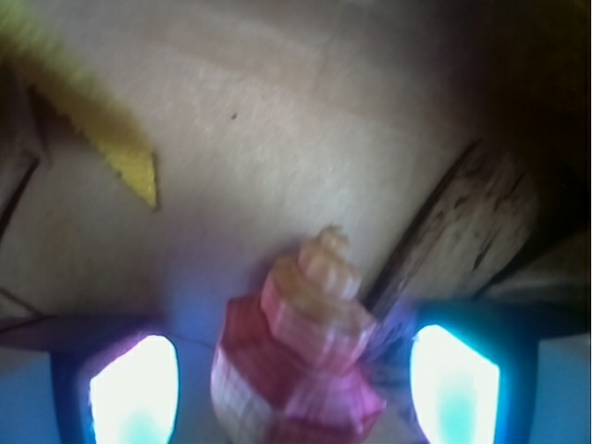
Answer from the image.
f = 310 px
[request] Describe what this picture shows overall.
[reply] A pinkish spiral seashell with a pointed tip sits near the bottom, between two brightly glowing gripper fingertips. A rough brown piece that looks like wood or bark lies to its right, and a yellow strip with a jagged edge reaches in from the upper left. The picture is a bit blurry, with dark shadow in the upper right.
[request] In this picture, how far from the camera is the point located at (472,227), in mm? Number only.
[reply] 77
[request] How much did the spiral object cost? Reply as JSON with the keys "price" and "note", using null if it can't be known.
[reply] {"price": null, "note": "The photo can't show what it cost."}
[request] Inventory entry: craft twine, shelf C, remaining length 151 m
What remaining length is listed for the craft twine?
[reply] 151 m
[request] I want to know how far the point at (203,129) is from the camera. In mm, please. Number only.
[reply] 70
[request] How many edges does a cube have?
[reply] A cube has 12 edges.
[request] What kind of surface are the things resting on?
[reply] A plain, pale beige surface
